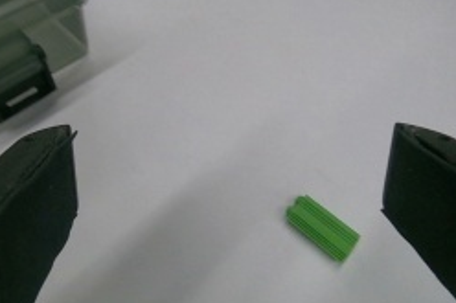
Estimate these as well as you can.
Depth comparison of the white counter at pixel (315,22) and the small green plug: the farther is the white counter.
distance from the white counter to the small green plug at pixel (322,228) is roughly 12 cm
